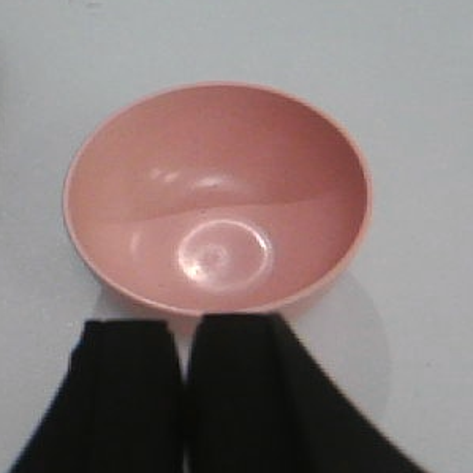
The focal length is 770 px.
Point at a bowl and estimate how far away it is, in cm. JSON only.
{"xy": [219, 196], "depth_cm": 40.6}
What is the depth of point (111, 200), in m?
0.380
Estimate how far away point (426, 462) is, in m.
0.314
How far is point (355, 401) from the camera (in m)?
0.333
